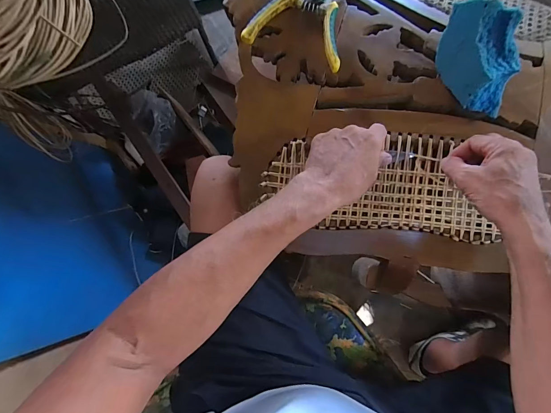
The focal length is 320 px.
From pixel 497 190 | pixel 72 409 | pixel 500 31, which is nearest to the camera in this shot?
pixel 72 409

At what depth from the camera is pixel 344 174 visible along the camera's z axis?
0.332 metres

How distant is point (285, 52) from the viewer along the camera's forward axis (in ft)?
1.413

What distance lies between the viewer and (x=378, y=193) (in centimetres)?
43.0

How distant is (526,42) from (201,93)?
3.160 feet

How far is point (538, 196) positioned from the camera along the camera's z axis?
0.288 meters

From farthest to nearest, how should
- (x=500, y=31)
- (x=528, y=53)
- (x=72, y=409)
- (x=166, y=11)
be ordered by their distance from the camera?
(x=166, y=11) > (x=528, y=53) > (x=500, y=31) > (x=72, y=409)

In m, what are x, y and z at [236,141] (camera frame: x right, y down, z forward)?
(-0.053, -0.092, 0.443)

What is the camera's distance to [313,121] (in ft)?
1.418

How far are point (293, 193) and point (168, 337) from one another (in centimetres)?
17.4

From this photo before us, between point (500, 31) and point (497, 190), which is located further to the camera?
point (500, 31)

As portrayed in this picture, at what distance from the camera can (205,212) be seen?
489 mm

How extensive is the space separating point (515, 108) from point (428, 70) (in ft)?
0.430

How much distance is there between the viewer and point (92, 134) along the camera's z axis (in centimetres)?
111.3

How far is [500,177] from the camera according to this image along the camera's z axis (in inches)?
11.94

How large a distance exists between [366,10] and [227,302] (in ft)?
1.451

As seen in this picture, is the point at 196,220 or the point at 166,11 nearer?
the point at 196,220

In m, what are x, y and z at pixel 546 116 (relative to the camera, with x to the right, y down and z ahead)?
(0.375, -0.125, 0.398)

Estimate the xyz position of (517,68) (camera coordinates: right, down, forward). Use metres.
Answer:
(0.297, -0.170, 0.354)

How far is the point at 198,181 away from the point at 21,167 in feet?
1.971

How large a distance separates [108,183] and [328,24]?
31.68 inches

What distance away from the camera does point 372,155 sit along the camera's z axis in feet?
1.126

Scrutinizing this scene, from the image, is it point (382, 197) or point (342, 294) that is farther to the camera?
point (342, 294)
